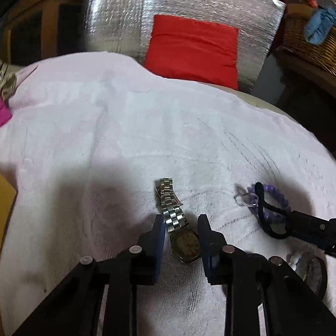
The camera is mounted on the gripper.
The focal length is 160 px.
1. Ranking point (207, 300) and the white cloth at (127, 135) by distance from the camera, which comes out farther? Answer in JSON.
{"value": "white cloth at (127, 135)"}
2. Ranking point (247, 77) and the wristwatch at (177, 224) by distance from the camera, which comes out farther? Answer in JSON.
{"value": "point (247, 77)"}
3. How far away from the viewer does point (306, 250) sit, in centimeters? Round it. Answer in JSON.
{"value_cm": 11}
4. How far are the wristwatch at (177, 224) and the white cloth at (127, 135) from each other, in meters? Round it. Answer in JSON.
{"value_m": 0.14}
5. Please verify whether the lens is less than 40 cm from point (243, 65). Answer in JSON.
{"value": false}
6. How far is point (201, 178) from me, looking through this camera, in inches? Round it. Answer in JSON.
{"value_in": 7}
